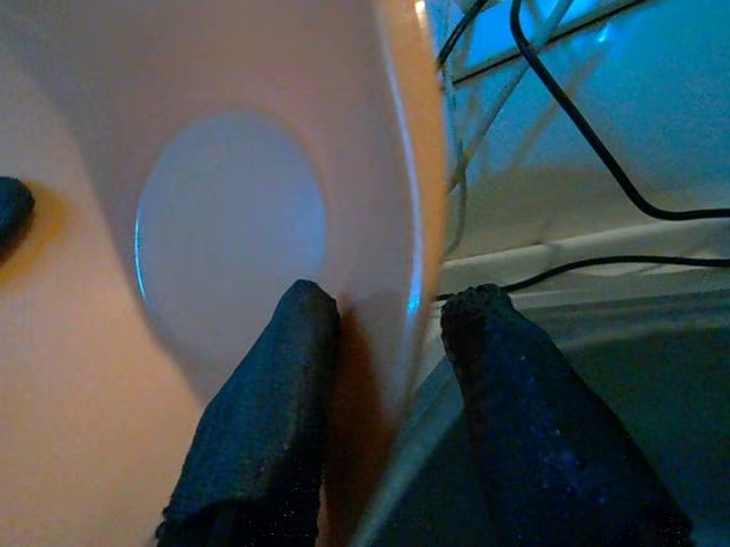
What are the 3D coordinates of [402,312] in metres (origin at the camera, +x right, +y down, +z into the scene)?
(0.007, 0.008, 0.079)

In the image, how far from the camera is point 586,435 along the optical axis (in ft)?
0.198

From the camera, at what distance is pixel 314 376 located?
2.71 inches

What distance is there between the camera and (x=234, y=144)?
0.135 metres

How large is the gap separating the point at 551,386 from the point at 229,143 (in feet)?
0.367

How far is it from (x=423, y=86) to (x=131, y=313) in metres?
0.134

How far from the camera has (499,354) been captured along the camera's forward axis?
75 millimetres

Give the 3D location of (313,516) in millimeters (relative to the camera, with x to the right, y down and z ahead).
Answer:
(-7, 35, 63)

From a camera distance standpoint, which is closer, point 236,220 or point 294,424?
point 294,424

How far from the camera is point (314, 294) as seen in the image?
87 mm

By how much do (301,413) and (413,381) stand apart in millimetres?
23

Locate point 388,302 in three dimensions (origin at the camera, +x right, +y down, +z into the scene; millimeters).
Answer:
(5, 6, 85)

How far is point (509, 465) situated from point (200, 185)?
12.1cm

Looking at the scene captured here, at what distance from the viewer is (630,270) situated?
1.165 ft

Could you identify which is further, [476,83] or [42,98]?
[476,83]

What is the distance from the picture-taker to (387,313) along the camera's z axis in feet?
0.279

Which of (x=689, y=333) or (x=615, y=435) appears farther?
(x=689, y=333)

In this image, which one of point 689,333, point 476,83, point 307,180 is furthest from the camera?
point 476,83

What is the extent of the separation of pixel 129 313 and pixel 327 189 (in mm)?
90

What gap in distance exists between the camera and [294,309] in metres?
0.082

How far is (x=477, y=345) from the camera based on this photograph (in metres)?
0.080

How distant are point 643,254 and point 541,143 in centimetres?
12.0

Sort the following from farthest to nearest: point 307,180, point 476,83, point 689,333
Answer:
point 476,83 → point 689,333 → point 307,180
